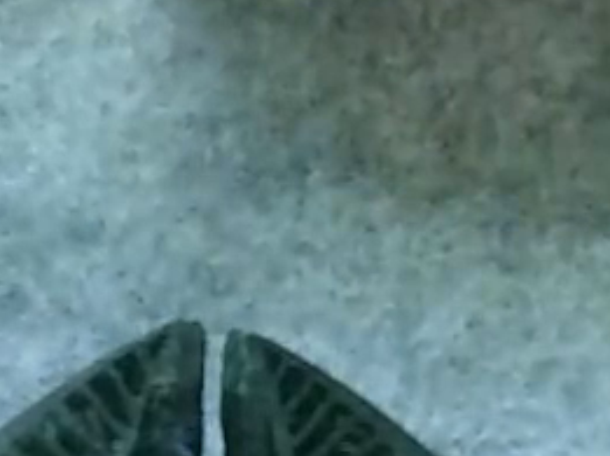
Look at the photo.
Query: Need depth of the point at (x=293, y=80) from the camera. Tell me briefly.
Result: Estimated at 14.0 cm.
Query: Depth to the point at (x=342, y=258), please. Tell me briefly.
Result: Depth: 13.8 cm.
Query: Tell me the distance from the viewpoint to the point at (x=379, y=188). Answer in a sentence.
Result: The camera is 13.9 cm from the point at (x=379, y=188).
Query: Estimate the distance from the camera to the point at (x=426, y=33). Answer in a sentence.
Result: I'd estimate 14.0 cm.
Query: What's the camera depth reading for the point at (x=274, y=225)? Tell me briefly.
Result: 13.9 cm.
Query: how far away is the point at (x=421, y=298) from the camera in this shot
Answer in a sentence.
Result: It's about 13.7 cm away.
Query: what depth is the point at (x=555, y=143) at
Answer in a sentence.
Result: It's 13.8 cm away.
